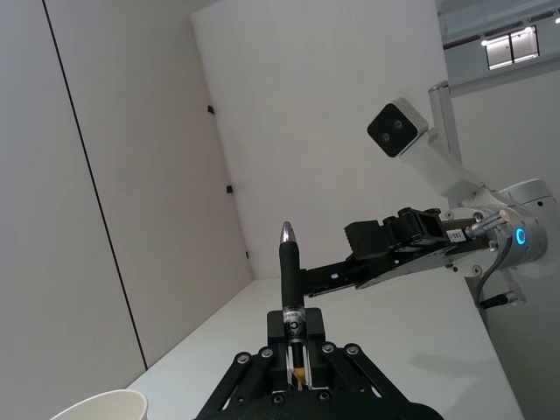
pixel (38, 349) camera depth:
16 in.
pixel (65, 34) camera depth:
20 in.
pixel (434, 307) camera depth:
23 in.
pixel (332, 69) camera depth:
30 in.
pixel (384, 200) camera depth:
31 in.
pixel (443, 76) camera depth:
28 in.
